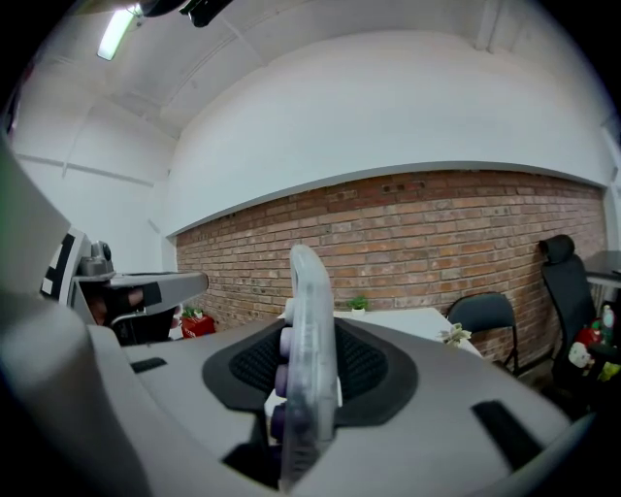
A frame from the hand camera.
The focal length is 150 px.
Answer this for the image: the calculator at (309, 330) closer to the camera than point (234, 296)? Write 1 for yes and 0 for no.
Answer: 1
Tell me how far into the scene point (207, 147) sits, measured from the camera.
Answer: 106.9 centimeters or so.
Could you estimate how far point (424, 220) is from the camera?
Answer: Maybe 59.9 centimeters.
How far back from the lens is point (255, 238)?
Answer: Roughly 97.1 centimeters.
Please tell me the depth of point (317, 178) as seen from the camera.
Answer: It's roughly 65.8 centimeters from the lens.
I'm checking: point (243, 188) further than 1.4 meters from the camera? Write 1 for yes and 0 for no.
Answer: 0
